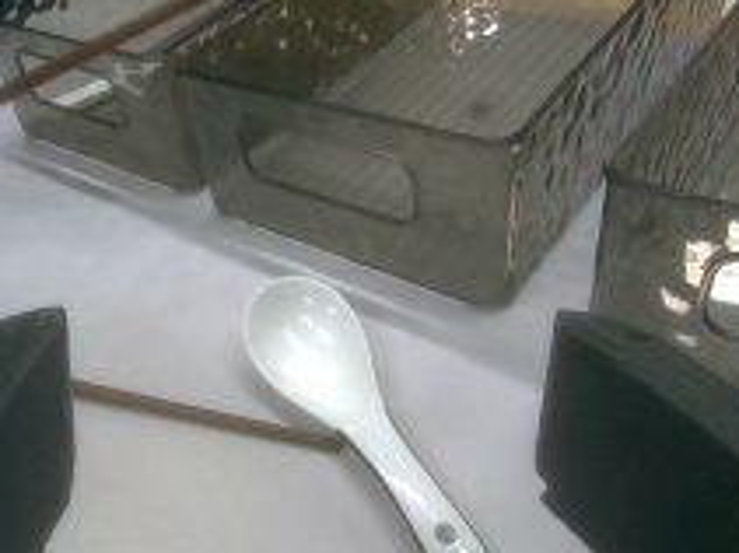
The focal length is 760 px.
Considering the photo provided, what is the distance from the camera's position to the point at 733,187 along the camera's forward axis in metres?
0.346

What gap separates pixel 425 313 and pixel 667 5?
164mm

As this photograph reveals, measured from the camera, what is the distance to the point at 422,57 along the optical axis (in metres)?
0.456

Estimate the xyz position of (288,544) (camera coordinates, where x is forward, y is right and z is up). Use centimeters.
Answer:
(23.4, -2.5, -8.4)

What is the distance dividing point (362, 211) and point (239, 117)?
0.064 m

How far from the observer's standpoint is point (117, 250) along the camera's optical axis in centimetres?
35.2

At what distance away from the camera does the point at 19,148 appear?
1.414ft

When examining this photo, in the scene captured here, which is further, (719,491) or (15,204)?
(15,204)

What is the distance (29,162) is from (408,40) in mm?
236

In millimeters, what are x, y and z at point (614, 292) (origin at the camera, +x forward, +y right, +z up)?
(259, 76, -5)

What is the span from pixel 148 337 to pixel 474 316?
0.131m

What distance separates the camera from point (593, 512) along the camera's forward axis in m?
0.093

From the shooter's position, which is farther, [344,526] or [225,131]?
[225,131]

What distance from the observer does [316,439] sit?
0.863 feet

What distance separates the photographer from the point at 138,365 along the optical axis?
295 mm

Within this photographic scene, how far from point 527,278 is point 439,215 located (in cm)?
5.2

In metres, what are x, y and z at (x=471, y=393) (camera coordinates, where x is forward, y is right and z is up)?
(0.275, 0.034, -0.041)

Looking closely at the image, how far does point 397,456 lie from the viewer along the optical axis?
24.1cm

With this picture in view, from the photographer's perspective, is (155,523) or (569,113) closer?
(155,523)

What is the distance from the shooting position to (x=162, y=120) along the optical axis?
1.148 ft

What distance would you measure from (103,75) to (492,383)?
22.9 centimetres

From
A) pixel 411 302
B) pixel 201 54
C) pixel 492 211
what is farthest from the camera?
pixel 201 54

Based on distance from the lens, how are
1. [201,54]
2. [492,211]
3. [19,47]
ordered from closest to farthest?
[492,211] → [201,54] → [19,47]
